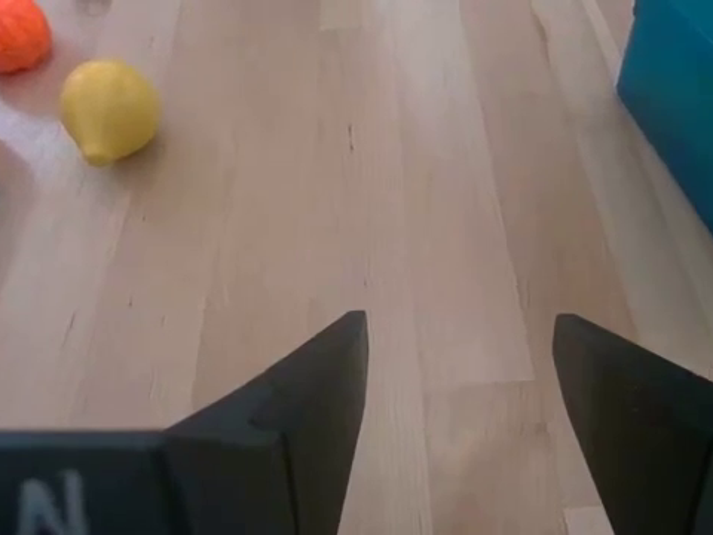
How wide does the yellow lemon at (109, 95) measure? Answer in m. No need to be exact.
0.05 m

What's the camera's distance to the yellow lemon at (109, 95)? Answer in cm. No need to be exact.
23 cm

